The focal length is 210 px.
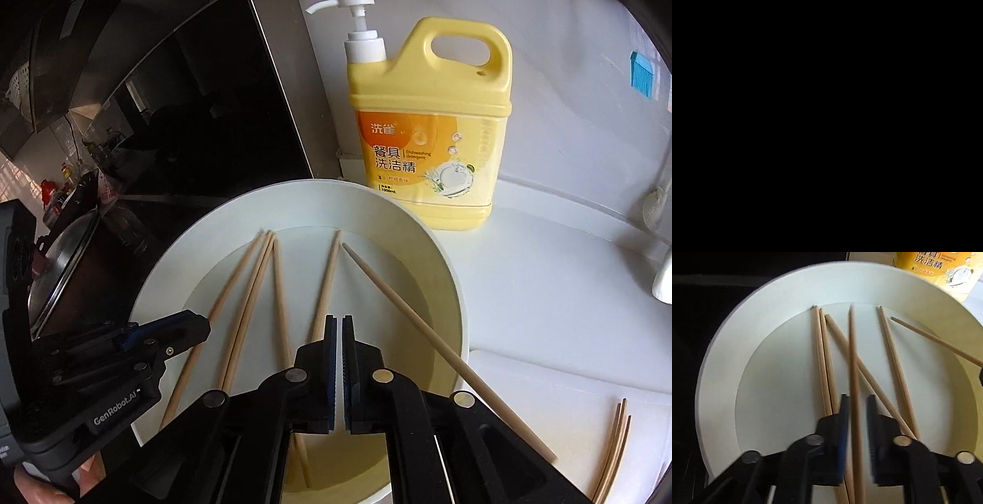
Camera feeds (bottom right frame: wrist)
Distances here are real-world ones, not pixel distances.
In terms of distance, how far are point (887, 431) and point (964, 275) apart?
0.26 metres

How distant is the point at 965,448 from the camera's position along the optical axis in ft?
0.58

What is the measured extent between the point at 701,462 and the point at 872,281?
0.26 m

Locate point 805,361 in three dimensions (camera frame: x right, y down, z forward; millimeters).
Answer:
(-23, -16, 210)

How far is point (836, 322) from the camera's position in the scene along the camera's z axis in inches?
9.07

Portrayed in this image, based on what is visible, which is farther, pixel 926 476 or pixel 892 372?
pixel 892 372

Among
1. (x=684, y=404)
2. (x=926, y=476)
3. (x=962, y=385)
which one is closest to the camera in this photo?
(x=926, y=476)

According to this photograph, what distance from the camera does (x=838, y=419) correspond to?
98 mm

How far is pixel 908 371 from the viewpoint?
21.0cm

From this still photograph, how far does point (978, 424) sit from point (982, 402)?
0.087 feet

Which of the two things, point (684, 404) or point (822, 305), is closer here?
point (684, 404)

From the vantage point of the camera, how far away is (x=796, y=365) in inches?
8.17

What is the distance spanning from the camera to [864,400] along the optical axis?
0.20 m

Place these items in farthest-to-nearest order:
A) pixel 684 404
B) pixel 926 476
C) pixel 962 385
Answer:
pixel 962 385, pixel 684 404, pixel 926 476

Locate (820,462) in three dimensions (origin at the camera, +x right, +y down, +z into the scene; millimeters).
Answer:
(-4, 34, 78)

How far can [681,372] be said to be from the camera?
0.628 feet

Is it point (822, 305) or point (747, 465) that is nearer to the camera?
point (747, 465)

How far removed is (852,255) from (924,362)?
21.4 cm

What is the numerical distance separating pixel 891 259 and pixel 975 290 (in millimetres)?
183

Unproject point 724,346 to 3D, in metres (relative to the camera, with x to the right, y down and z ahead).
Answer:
(-0.090, -0.024, 0.162)

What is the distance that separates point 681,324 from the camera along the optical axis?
253mm

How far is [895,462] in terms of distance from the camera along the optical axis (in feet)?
0.24

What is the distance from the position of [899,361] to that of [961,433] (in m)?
0.11
